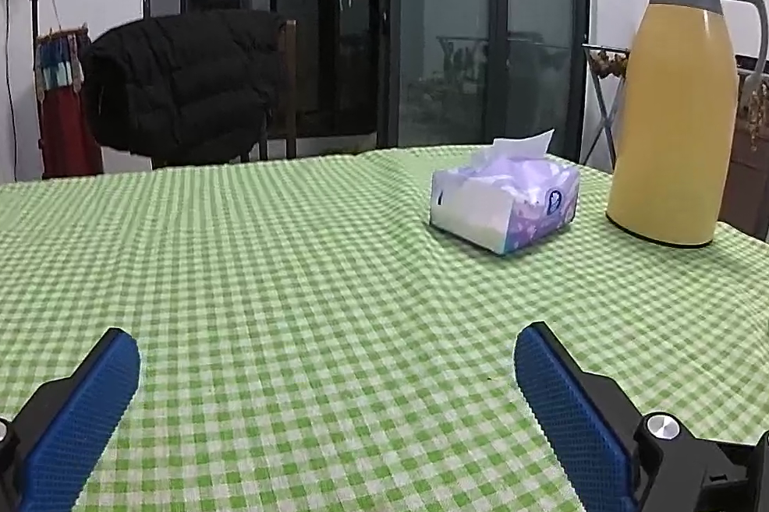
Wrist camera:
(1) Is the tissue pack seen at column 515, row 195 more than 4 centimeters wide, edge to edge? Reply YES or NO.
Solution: YES
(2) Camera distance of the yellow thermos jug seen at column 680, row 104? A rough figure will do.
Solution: around 37 centimeters
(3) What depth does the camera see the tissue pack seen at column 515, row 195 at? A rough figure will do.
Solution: around 38 centimeters
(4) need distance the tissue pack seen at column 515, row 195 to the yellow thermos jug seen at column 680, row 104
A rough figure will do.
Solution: around 21 centimeters
